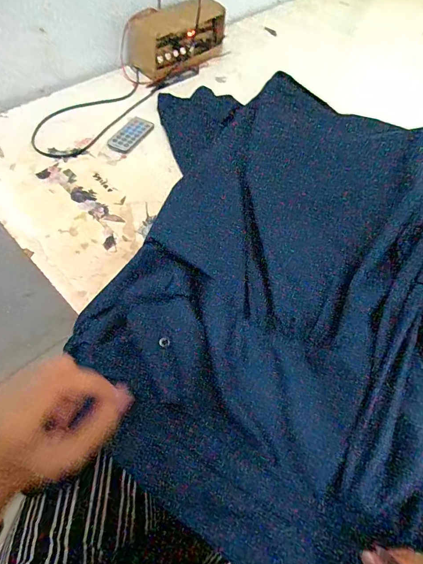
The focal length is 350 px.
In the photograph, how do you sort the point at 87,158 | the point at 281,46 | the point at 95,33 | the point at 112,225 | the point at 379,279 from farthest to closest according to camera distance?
the point at 281,46 > the point at 95,33 > the point at 87,158 > the point at 112,225 > the point at 379,279

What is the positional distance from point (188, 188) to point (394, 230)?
0.256 meters

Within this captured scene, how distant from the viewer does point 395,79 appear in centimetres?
78.1

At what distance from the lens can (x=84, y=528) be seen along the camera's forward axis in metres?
0.415

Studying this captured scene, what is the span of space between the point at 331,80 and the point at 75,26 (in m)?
0.513

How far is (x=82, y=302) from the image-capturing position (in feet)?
1.377

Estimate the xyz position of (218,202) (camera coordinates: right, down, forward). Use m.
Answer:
(0.008, -0.103, 0.457)

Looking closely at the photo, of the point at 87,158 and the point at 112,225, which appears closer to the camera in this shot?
the point at 112,225

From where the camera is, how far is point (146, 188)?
0.525 metres

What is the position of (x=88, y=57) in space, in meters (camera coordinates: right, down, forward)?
(-0.227, -0.411, 0.651)

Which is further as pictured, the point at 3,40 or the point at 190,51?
the point at 190,51

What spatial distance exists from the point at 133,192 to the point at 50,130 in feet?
0.624

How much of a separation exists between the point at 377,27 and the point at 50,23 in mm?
741

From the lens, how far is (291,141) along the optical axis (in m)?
0.546

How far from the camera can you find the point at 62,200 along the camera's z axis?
0.497 meters

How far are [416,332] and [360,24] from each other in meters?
0.846

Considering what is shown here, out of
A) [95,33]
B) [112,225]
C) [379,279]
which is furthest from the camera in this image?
[95,33]

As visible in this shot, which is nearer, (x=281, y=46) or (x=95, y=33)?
(x=95, y=33)

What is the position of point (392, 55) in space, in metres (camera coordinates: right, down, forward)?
(0.399, -0.498, 0.803)

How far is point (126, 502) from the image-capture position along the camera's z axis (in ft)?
1.450

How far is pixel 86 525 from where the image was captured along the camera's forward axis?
417 millimetres

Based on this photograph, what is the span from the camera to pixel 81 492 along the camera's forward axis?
0.434 m

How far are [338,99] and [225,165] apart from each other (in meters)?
0.432
